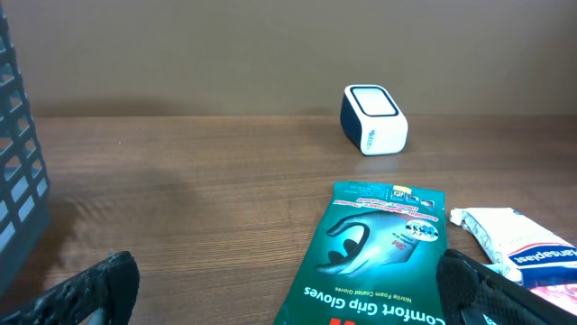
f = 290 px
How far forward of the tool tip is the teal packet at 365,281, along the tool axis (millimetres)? Something like 121 mm.
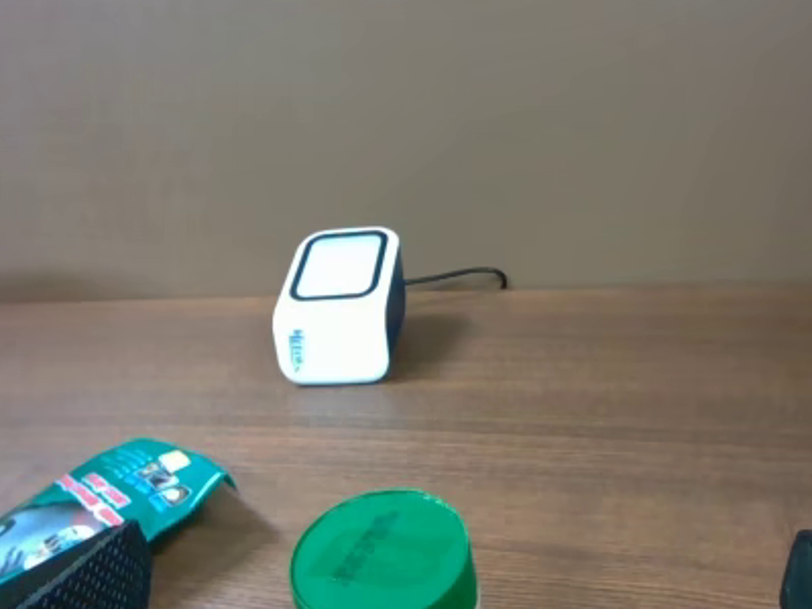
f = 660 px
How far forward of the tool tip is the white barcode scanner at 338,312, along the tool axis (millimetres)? Something like 381 mm.
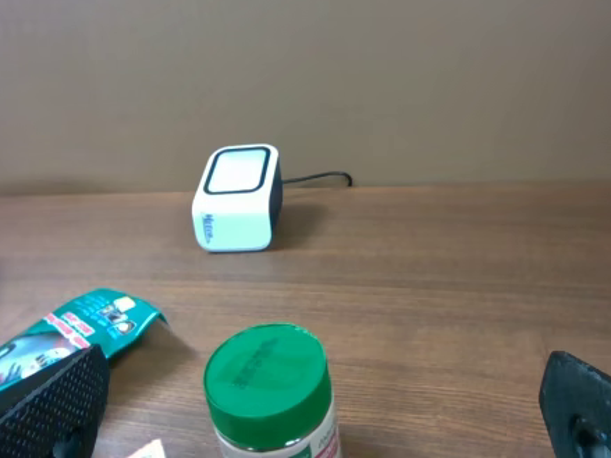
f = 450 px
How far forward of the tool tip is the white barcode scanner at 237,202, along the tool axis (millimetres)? Something like 381 mm.
